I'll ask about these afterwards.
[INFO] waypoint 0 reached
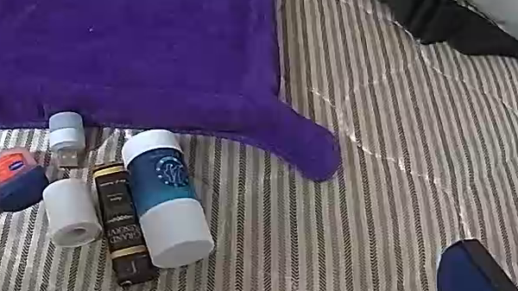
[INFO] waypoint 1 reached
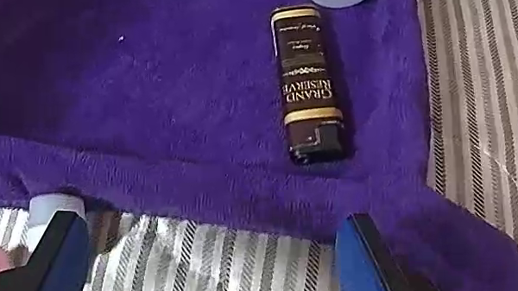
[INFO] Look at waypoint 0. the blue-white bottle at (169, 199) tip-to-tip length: 8.0 cm.
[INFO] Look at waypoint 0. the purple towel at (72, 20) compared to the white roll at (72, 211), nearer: The white roll.
